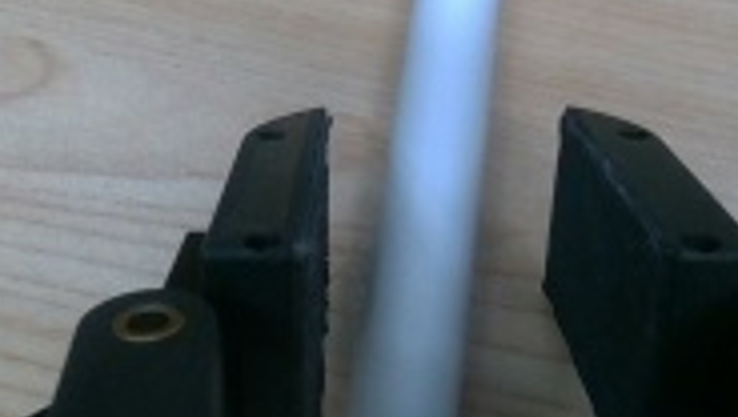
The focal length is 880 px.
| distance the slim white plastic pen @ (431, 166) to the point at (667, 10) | 0.051 meters |
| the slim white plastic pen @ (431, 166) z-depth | 0.109 meters |
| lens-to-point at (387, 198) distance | 0.110 meters |
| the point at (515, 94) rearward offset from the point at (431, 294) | 0.023 meters |
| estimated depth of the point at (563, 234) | 0.095 meters |
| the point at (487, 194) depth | 0.119 meters |
